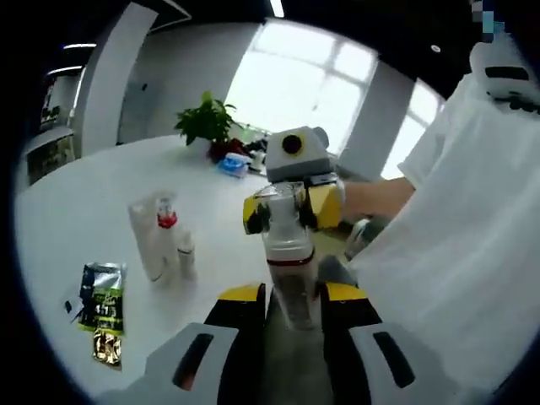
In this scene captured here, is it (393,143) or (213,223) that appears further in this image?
(393,143)

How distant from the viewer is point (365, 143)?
2093 mm

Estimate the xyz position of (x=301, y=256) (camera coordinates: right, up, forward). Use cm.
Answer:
(0.7, -2.5, 8.9)

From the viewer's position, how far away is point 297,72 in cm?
179.7

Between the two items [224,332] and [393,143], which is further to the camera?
[393,143]

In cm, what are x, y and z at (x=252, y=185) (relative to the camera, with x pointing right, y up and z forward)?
(-16.2, 10.7, 82.4)

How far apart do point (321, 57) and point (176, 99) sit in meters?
2.093

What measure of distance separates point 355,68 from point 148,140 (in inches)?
98.09

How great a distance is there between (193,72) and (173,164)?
6.867 feet

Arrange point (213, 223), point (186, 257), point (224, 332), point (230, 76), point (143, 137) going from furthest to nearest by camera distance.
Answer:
point (143, 137) > point (230, 76) > point (213, 223) > point (186, 257) > point (224, 332)

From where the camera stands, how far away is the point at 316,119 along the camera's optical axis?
2059 millimetres

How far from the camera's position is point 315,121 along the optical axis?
2.069m

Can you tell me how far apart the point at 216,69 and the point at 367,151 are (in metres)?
2.344

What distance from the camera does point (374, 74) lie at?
67.34 inches

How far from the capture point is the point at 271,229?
89mm

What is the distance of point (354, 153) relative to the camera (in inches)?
84.01

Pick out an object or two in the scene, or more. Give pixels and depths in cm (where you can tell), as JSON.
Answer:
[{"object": "white table", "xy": [76, 211]}, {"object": "small bottle", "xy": [186, 251], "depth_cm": 26.0}, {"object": "dark green sachet", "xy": [101, 299]}, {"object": "potted plant", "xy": [207, 125], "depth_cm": 82.0}, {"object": "red-collared spray bottle", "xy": [166, 229], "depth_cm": 24.3}, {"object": "gold sachet", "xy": [106, 346]}]

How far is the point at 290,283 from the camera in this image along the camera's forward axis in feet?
0.317
